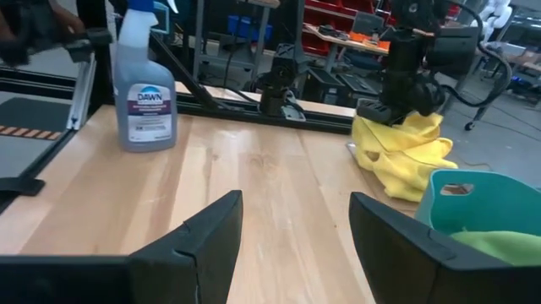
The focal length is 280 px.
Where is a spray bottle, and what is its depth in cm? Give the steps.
Pixel: (144, 80)
Endpoints: (114, 78), (171, 73)
Size in the image = sqrt((171 - 114)^2 + (78 - 73)^2) = 57 px
True size ≈ 8.0 cm
Distance = focal length * true size / size in the image = 280 * 8.0 / 57 = 39.3 cm
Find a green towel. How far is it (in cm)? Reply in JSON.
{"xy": [513, 247], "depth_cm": 30.4}
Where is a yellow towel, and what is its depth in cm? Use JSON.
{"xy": [402, 150], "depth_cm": 50.1}
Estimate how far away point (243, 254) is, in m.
0.33
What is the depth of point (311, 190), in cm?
46.3
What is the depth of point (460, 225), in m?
0.42
